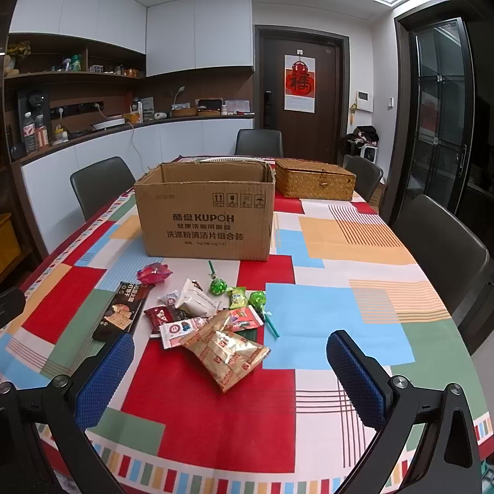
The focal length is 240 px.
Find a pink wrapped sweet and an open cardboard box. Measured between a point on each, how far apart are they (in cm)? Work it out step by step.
Pink wrapped sweet: pixel (153, 274), depth ≈ 34.8 cm
Open cardboard box: pixel (206, 220), depth ≈ 38.1 cm
Gap in the image plane ≈ 11.8 cm
Depth gap = 38.1 - 34.8 = 3.3 cm
Distance = √(gap in the image plane² + depth gap²) = √(11.8² + 3.3²) = 12.3 cm
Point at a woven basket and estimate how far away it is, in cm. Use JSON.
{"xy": [315, 184], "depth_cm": 67.0}
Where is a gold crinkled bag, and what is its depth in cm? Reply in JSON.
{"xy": [227, 352], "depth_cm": 23.0}
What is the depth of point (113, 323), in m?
0.286
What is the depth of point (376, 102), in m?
1.621
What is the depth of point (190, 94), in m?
1.936
